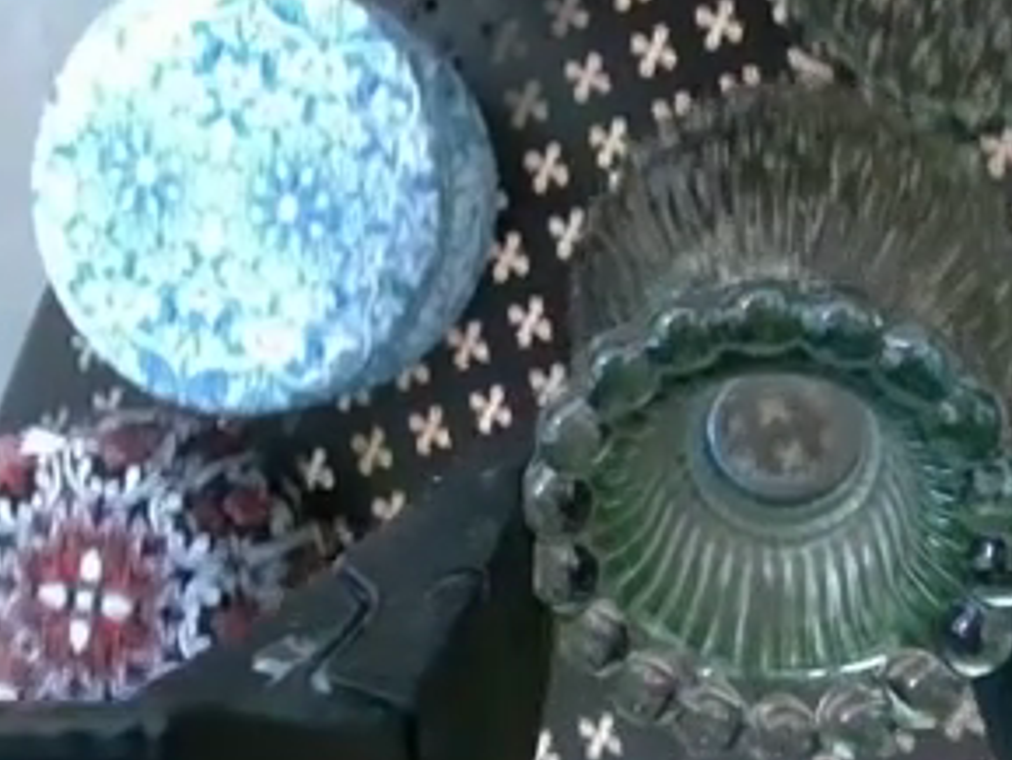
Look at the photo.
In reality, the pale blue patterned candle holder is 6.1 cm wide.
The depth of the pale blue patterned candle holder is 14.2 cm.
